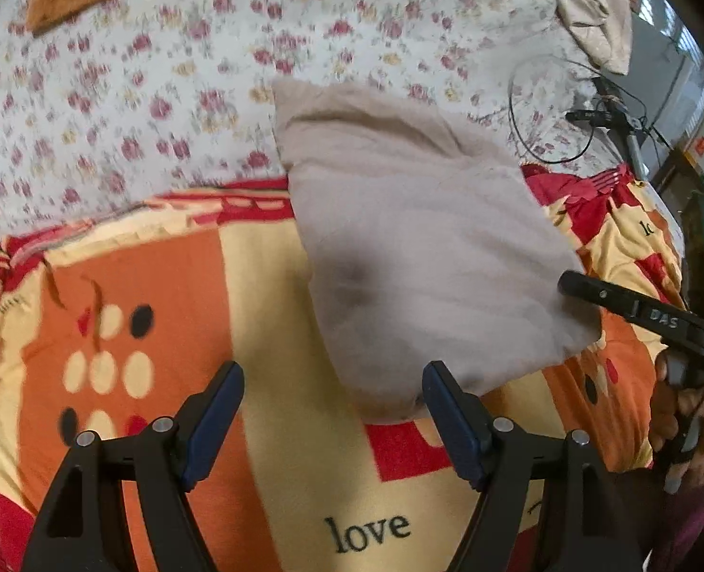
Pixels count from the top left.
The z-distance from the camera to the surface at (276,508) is 137 millimetres.
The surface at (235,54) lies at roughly 242 millimetres from the camera.
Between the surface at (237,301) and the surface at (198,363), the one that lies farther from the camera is the surface at (237,301).
